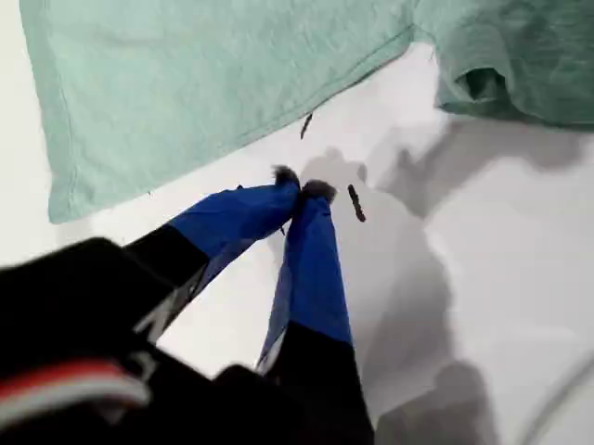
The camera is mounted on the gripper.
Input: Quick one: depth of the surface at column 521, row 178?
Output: The depth is 15.9 centimetres.
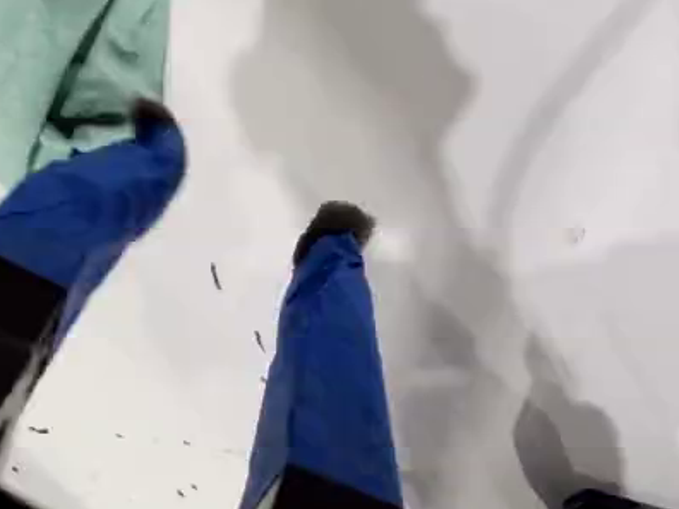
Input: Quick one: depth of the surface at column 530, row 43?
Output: The depth is 24.9 centimetres.
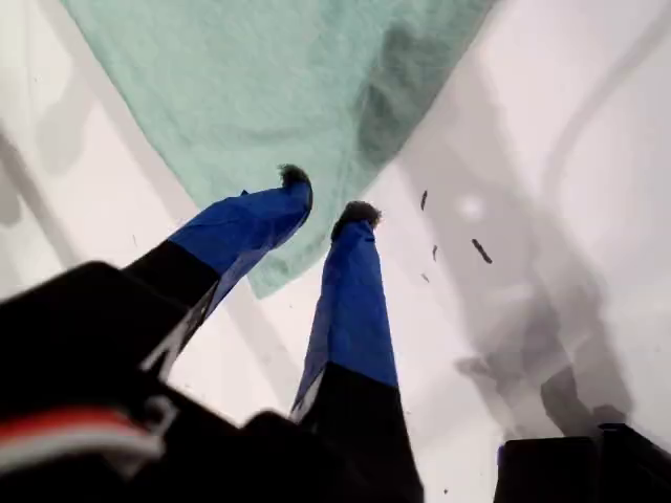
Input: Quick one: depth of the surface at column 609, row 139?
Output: The depth is 22.5 centimetres.
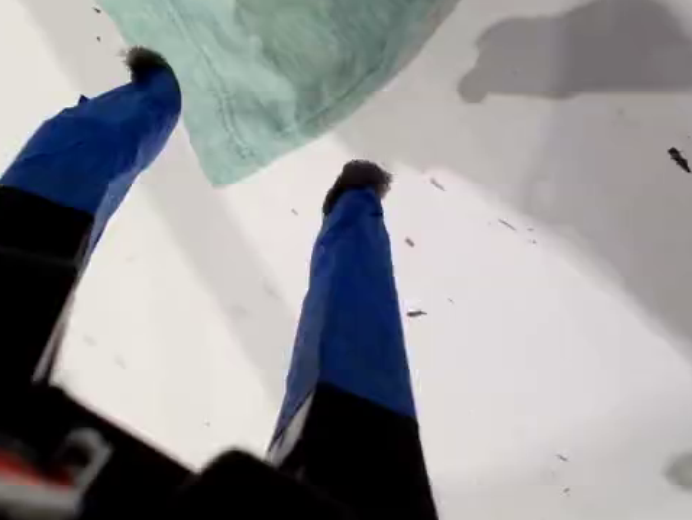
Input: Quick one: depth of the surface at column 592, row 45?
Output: The depth is 13.6 centimetres.
